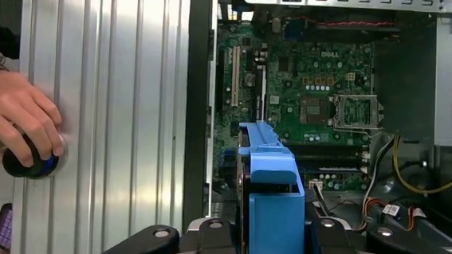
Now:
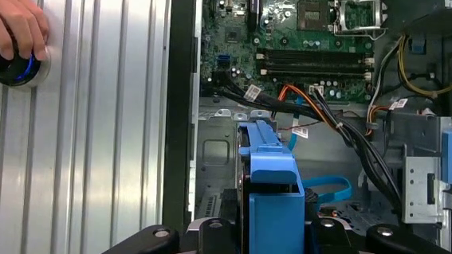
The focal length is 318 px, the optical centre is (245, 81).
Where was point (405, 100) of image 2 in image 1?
[397, 208]
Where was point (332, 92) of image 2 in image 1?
[330, 184]
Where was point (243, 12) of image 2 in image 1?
[248, 108]
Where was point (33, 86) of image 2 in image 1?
[52, 175]
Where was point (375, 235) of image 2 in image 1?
on the gripper
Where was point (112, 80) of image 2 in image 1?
[125, 169]
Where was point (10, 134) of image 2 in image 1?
[32, 220]
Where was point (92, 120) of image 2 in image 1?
[108, 206]
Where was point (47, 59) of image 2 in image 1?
[64, 148]
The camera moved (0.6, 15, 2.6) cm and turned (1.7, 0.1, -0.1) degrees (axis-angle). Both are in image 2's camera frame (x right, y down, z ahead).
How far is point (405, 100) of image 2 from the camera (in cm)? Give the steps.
Match in image 1: (397, 208)
Lens distortion: small
Corrected for the turn = (397, 208) rotated by (-1.7, -0.1, 0.1) degrees = (398, 219)
Shift in y = 219 - 100 = 119 px
Pixels from centre = 219 - 81 = 138 px
Depth = (focal length * move down - pixels from centre * move ahead) / shift = (318 * 15 - 138 * 2.6) / 119 = (4770 - 358.8) / 119 = 4411.2 / 119 = 37.1 cm
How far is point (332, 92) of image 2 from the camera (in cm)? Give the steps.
Match in image 1: (330, 184)
Lens distortion: small
Corrected for the turn = (330, 184) rotated by (-1.7, -0.1, 0.1) degrees = (330, 195)
Shift in y = 195 - 92 = 103 px
Pixels from centre = 195 - 81 = 114 px
Depth = (focal length * move down - pixels from centre * move ahead) / shift = (318 * 15 - 114 * 2.6) / 103 = (4770 - 296.4) / 103 = 4473.6 / 103 = 43.4 cm
